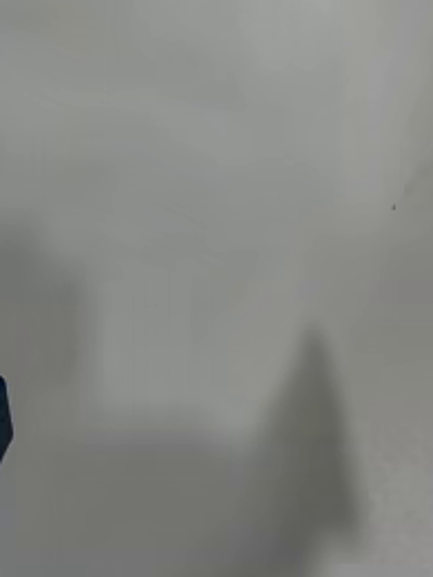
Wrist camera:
How far is the spot at pixel <65, 3> from me, looking through this camera, in cm? Roughly is fine. Number only. Answer: 35
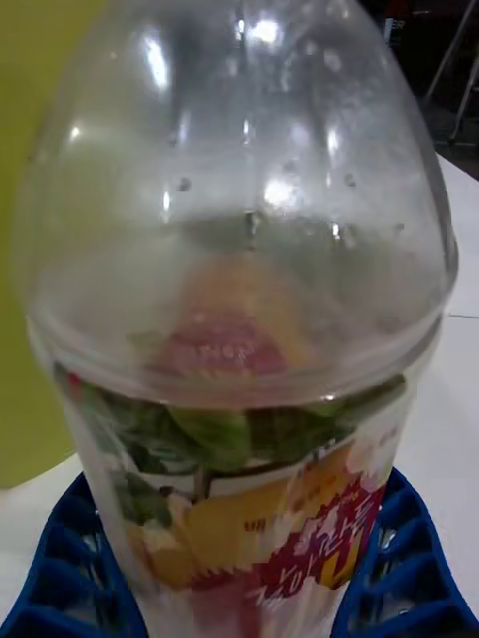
How far is the spot at pixel <431, 448> from me, looking through this camera, in cm? Roughly is fine. Number only. Answer: 21
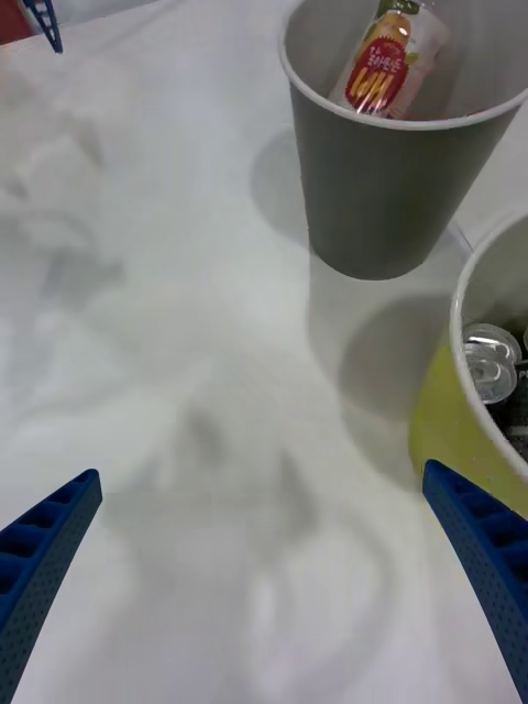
How far is the spot at pixel <432, 614> from me, looking through this camera, in cm? Roughly is fine. Number only. Answer: 37
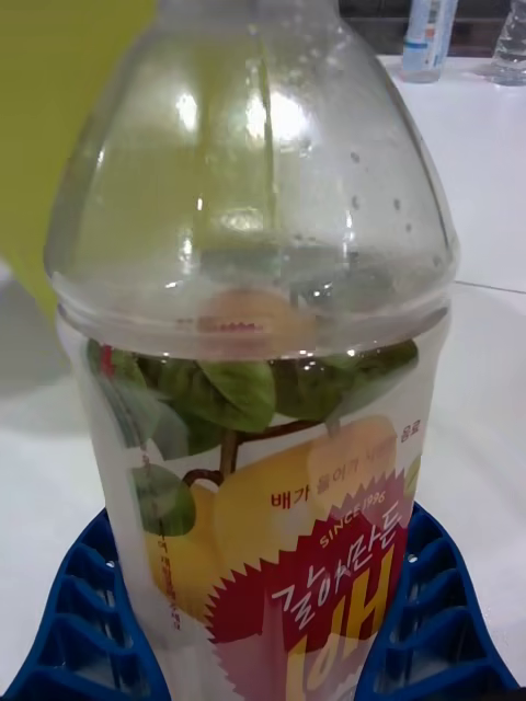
How far is the spot at pixel <19, 309> from me, looking through this camera, in cm? Roughly is fine. Number only. Answer: 36
